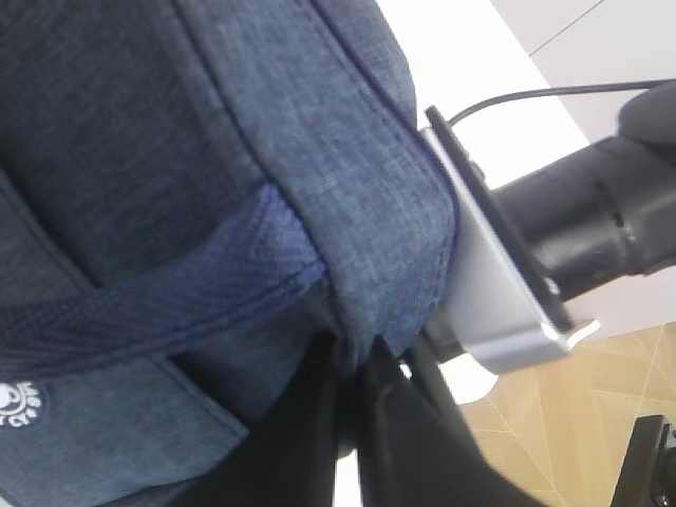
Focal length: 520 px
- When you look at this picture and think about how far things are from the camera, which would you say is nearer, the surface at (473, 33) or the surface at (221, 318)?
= surface at (221, 318)
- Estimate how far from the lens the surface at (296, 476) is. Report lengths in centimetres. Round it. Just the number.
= 7
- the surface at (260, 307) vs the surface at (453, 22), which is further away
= surface at (453, 22)
